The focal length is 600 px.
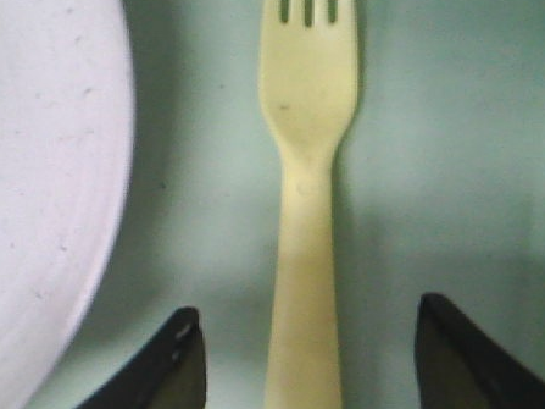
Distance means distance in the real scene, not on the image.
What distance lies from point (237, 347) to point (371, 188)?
5.4 centimetres

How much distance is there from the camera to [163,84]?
0.159m

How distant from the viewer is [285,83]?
0.152 m

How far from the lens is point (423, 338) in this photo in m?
0.106

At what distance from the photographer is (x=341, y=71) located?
15.1 centimetres

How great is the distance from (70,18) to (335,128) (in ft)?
0.242

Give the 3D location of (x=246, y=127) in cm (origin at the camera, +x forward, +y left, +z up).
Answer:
(15.7, 0.7, 2.0)

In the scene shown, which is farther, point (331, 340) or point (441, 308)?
point (331, 340)

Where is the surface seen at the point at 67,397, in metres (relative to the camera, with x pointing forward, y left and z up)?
(0.163, 0.053, -0.050)

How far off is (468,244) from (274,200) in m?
0.051

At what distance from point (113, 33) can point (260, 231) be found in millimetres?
60

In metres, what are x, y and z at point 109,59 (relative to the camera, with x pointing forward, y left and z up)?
(0.145, 0.039, 0.035)

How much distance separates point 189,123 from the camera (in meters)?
0.158

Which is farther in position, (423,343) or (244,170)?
(244,170)

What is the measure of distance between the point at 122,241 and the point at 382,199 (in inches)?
2.71

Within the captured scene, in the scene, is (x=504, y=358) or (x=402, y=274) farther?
(x=402, y=274)

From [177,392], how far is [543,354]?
0.099 m

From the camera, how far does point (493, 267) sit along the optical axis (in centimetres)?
15.2

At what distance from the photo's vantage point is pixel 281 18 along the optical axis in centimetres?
15.4

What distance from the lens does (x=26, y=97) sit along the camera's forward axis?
6.36 inches

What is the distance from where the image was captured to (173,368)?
0.298ft
